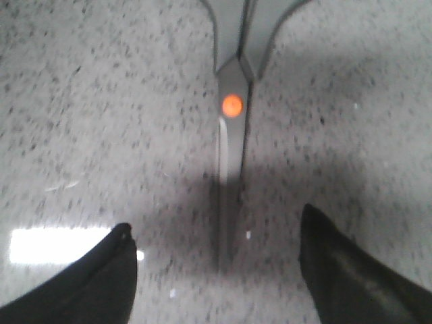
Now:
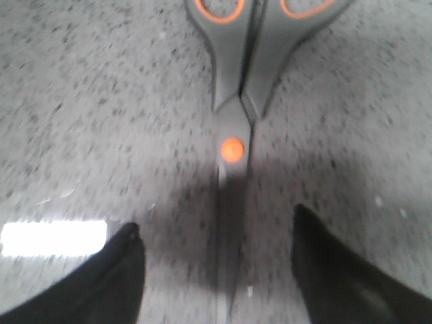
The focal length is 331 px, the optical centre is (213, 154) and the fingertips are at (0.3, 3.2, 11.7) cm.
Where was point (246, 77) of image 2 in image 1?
[244, 40]
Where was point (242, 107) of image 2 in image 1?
[241, 67]
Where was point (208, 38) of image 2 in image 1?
[210, 7]
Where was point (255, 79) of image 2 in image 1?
[252, 43]
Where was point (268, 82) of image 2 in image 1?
[264, 44]
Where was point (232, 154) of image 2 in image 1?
[232, 110]
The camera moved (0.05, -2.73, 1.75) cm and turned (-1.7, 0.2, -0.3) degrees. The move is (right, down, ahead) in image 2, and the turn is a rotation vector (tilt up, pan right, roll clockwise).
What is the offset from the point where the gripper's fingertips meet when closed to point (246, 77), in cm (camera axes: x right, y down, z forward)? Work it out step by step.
In image 1: (244, 40)
Lens distortion: small
Corrected for the turn = (244, 40) rotated by (1.7, -0.2, 0.3) degrees = (244, 29)
Disparity in y = 29 - 77 = -48 px
Pixels from centre = 29 - 154 = -125 px
Depth = (focal length * move down - pixels from centre * move ahead) / disparity = (331 * (-2.73) - (-125) * 1.75) / (-48) = (-903.63 - (-218.75)) / (-48) = -684.88 / (-48) = 14.3 cm
Right of the camera = (x - centre x) * depth / focal length = (246 - 213) * 14.3 / 331 = 1.4 cm
Down from the camera = (y - centre y) * depth / focal length = (77 - 154) * 14.3 / 331 = -3.3 cm
Offset = (right, down, depth) - fingertips = (1.4, -3.3, 14.3) - (0.3, 3.2, 11.7) = (1.1, -6.5, 2.6) cm
Between the fingers? no
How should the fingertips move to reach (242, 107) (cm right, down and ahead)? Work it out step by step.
In image 1: (241, 67)
Lens distortion: small
Corrected for the turn = (241, 67) rotated by (1.7, -0.2, 0.3) degrees = (241, 57)
Disparity in y = 57 - 107 = -50 px
Pixels from centre = 57 - 154 = -97 px
Depth = (focal length * move down - pixels from centre * move ahead) / disparity = (331 * (-2.73) - (-97) * 1.75) / (-50) = (-903.63 - (-169.75)) / (-50) = -733.88 / (-50) = 14.7 cm
Right of the camera = (x - centre x) * depth / focal length = (242 - 213) * 14.7 / 331 = 1.3 cm
Down from the camera = (y - centre y) * depth / focal length = (107 - 154) * 14.7 / 331 = -2.1 cm
Offset = (right, down, depth) - fingertips = (1.3, -2.1, 14.7) - (0.3, 3.2, 11.7) = (1.0, -5.3, 3.0) cm
Between the fingers? no
